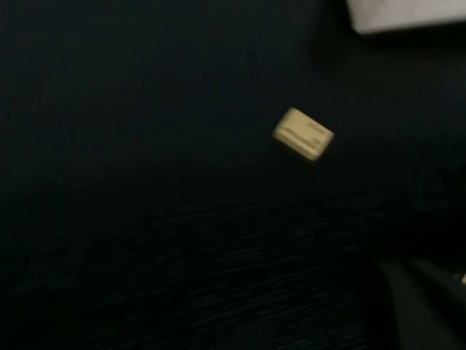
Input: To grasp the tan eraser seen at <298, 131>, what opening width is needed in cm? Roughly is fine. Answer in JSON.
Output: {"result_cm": 3}
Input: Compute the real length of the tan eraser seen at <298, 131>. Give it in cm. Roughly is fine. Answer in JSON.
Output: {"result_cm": 4}
